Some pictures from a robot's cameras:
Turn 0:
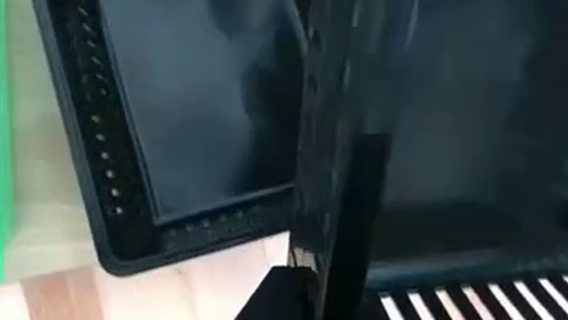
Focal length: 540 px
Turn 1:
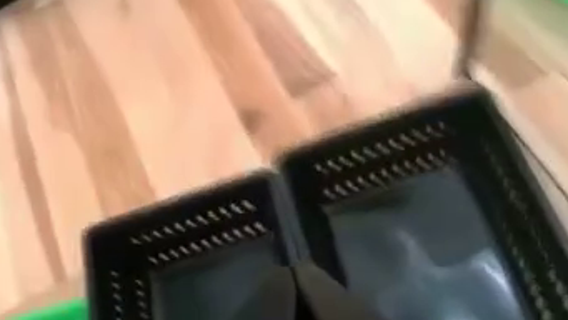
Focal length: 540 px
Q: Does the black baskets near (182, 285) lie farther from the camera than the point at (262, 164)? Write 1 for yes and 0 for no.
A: 0
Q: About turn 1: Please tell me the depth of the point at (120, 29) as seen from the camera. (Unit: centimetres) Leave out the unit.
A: 52.4
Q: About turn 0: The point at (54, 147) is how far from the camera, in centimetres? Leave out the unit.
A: 25.6
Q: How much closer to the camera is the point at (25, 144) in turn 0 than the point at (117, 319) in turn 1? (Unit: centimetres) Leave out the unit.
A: 4.8
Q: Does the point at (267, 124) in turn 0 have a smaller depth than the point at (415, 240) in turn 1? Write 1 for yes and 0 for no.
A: 1
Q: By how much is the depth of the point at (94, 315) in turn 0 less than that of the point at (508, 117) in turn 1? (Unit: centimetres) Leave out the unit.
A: 12.2
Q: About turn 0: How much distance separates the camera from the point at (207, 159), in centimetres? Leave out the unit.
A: 26.7
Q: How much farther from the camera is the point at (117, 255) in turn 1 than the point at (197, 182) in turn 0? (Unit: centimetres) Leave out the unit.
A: 5.7
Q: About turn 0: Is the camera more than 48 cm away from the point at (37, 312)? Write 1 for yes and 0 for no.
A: 0
